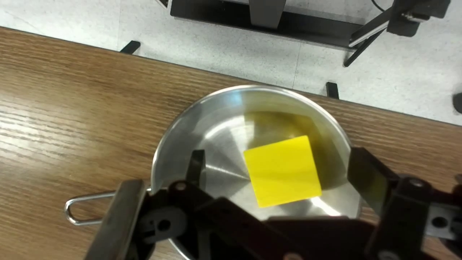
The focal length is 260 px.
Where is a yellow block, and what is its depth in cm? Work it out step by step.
Pixel: (282, 171)
Edges: (250, 180), (315, 164)
Span in pixels = √((315 − 250)² + (180 − 164)²) = 67 px
True span ≈ 4.3 cm
Depth = focal length × true span / span in pixels = 260 × 4.3 / 67 = 16.7 cm
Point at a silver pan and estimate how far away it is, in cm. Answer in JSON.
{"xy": [225, 151], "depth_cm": 19.1}
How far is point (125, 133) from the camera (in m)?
0.203
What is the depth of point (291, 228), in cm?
8.8
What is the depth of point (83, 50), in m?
0.198
